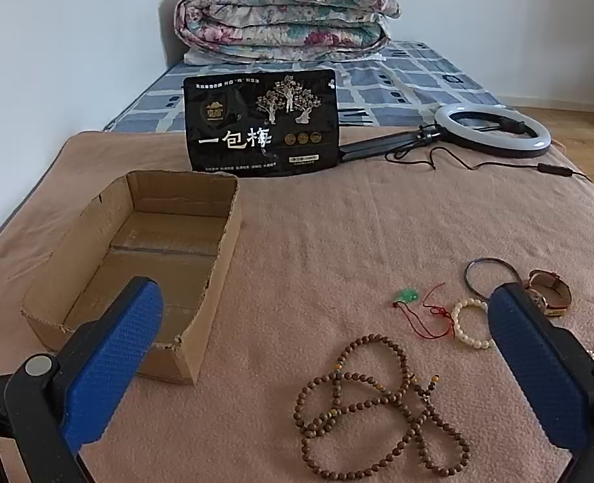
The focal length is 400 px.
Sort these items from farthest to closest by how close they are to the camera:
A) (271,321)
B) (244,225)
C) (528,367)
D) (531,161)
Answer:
(531,161)
(244,225)
(271,321)
(528,367)

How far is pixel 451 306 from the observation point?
0.386 meters

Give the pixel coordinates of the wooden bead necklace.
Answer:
(380,408)

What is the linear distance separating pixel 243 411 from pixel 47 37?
0.688m

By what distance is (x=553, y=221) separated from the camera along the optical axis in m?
0.481

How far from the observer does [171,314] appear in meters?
0.378

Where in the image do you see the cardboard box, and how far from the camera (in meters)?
(140,260), 0.438 meters

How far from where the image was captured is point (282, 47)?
46.56 inches

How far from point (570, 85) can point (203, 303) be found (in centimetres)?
226.7

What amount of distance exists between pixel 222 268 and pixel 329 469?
8.61 inches

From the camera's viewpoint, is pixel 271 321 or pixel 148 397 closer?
pixel 148 397

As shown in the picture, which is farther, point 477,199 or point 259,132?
point 259,132

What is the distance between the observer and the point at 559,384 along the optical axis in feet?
0.229

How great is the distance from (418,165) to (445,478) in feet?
1.615

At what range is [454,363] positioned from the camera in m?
0.331

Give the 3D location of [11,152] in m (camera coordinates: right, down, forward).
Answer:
(-0.463, -0.118, 0.508)

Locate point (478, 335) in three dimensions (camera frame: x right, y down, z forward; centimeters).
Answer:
(17.3, 9.7, 35.2)

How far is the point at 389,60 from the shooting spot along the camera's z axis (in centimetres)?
127.0

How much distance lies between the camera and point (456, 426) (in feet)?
0.927
